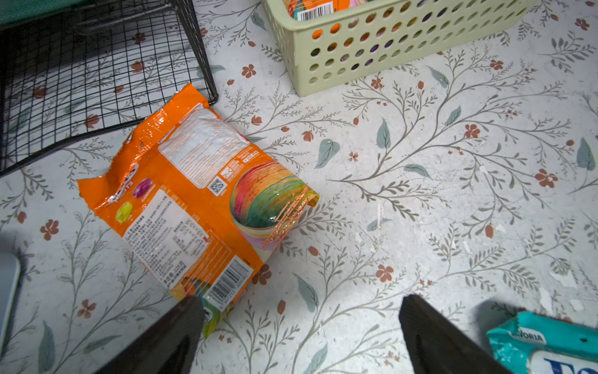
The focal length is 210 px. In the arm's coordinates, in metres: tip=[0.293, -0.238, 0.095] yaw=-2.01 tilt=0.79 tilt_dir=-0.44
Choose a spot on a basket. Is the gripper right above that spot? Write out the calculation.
Basket: pixel (339, 47)
Going straight down, the gripper lands at: (299, 285)
Gap right in the image ≈ 0.034 m
Gap up in the image ≈ 0.177 m
Image right, in the arm's axes = (cos(yaw), sin(yaw)) = (cos(-2.01), sin(-2.01)) = (-0.425, -0.905)
Image up, in the arm's axes = (-sin(yaw), cos(yaw)) = (0.905, -0.425)
Move = gap right × image right + gap up × image up = 0.034 × (-0.425, -0.905) + 0.177 × (0.905, -0.425) = (0.146, -0.106) m
Goal = tip + move = (0.293, -0.238) + (0.146, -0.106) = (0.439, -0.344) m
Distance to move = √(0.146² + (-0.106)²) = 0.180 m
Lined up (within 0.02 m)? 0.180 ≥ 0.02, so no
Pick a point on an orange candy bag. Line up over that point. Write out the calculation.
Orange candy bag: pixel (202, 203)
Going straight down, the gripper lands at: (299, 285)
Gap right in the image ≈ -0.076 m
Gap up in the image ≈ 0.058 m
Image right, in the arm's axes = (cos(yaw), sin(yaw)) = (cos(-2.01), sin(-2.01)) = (-0.425, -0.905)
Image up, in the arm's axes = (-sin(yaw), cos(yaw)) = (0.905, -0.425)
Move = gap right × image right + gap up × image up = -0.076 × (-0.425, -0.905) + 0.058 × (0.905, -0.425) = (0.085, 0.044) m
Goal = tip + move = (0.293, -0.238) + (0.085, 0.044) = (0.378, -0.194) m
Distance to move = √(0.085² + 0.044²) = 0.096 m
Lined up to begin with (within 0.02 m)? 0.096 ≥ 0.02, so no
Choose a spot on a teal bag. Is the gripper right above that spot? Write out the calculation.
Teal bag: pixel (536, 344)
Going straight down, the gripper lands at: (299, 285)
Gap right in the image ≈ 0.170 m
Gap up in the image ≈ -0.036 m
Image right, in the arm's axes = (cos(yaw), sin(yaw)) = (cos(-2.01), sin(-2.01)) = (-0.425, -0.905)
Image up, in the arm's axes = (-sin(yaw), cos(yaw)) = (0.905, -0.425)
Move = gap right × image right + gap up × image up = 0.170 × (-0.425, -0.905) + (-0.036) × (0.905, -0.425) = (-0.105, -0.139) m
Goal = tip + move = (0.293, -0.238) + (-0.105, -0.139) = (0.188, -0.377) m
Distance to move = √((-0.105)² + (-0.139)²) = 0.174 m
Lined up (within 0.02 m)? 0.174 ≥ 0.02, so no
